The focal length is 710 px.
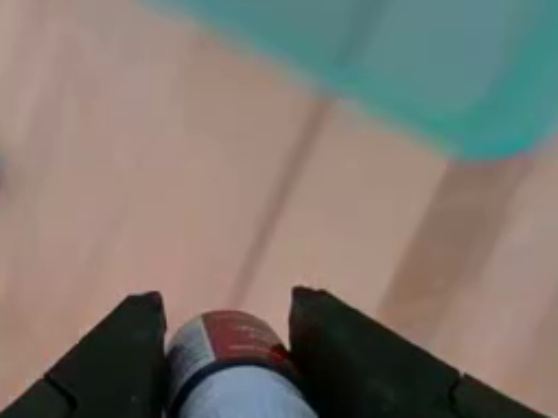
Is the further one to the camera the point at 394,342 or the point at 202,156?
the point at 202,156

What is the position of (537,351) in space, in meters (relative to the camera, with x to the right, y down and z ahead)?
(0.084, 0.047, 0.257)

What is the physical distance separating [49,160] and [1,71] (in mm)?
40

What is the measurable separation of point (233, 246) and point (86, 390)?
0.620 feet

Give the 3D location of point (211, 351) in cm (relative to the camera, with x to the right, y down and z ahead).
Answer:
(-0.9, 1.9, 9.3)

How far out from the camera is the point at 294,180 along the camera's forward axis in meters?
0.253

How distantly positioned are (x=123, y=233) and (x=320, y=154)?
0.079 meters

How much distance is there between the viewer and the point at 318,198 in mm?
253

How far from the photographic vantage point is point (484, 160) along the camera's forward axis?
0.246 meters

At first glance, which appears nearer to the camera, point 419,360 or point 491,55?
point 419,360

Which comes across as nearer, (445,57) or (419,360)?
(419,360)

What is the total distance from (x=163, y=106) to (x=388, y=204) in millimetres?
86

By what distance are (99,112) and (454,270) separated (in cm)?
13.6

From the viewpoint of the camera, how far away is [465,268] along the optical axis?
0.252m

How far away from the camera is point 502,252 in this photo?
25.1cm

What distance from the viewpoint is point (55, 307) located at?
27.3 centimetres

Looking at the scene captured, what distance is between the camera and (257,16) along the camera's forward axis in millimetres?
245

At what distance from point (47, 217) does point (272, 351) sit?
193mm

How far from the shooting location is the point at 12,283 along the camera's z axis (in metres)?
0.274

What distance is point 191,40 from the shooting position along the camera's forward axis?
24.8cm

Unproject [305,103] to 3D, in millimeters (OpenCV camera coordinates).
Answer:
(8, -36, 248)
